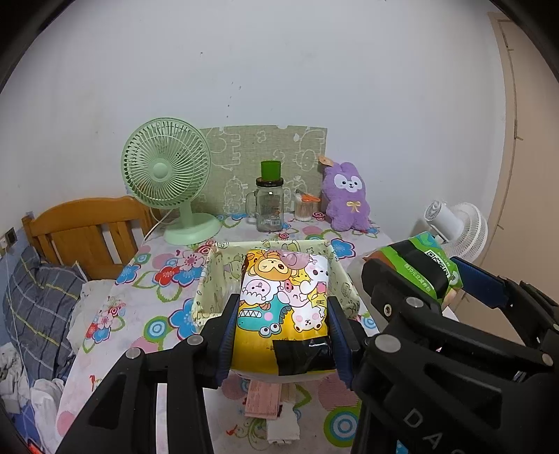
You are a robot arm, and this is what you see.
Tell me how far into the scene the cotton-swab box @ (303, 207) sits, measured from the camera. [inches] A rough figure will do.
24 in
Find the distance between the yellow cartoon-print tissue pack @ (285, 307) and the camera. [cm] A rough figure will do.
11 cm
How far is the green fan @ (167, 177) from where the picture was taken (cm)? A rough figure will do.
39 cm
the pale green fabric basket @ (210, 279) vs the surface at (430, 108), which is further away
The surface at (430, 108)
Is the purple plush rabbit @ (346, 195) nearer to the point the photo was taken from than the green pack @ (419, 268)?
No
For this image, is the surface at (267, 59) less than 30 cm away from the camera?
No
